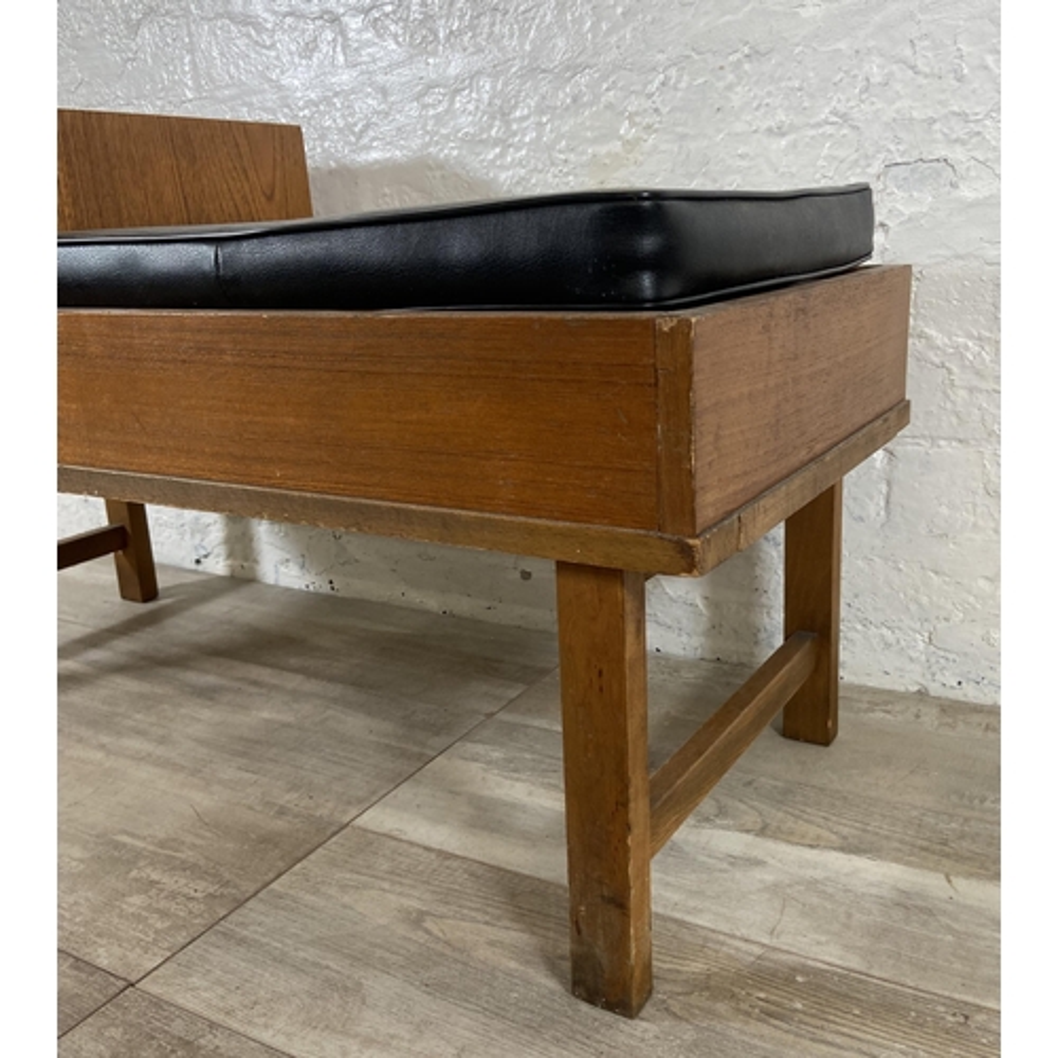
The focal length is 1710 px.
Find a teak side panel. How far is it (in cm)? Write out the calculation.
Position in the image: (373, 405)
Edge pixels: (60, 384), (652, 426)
Size in pixels = √((652 - 60)² + (426 - 384)²) = 593 px
True size ≈ 35.7 cm
Distance = focal length × true size / size in pixels = 1710 × 35.7 / 593 = 102.9 cm
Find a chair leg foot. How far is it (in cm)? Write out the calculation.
Position in the image: (606, 783)
Edge pixels: (593, 568), (614, 1012)
Size in pixels = √((614 - 593)² + (1012 - 568)²) = 444 px
True size ≈ 26.8 cm
Distance = focal length × true size / size in pixels = 1710 × 26.8 / 444 = 103.2 cm
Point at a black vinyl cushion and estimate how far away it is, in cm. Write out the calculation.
Position in the image: (485, 254)
Edge pixels: (60, 274), (872, 235)
Size in pixels = √((872 - 60)² + (274 - 235)²) = 813 px
True size ≈ 48.0 cm
Distance = focal length × true size / size in pixels = 1710 × 48.0 / 813 = 101.0 cm
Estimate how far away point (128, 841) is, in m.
1.285
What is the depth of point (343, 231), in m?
1.025
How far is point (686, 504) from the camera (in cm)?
92.9
